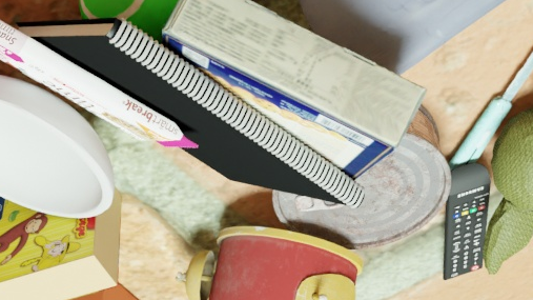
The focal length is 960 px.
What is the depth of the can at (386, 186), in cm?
72.1
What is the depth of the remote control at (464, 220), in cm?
77.4
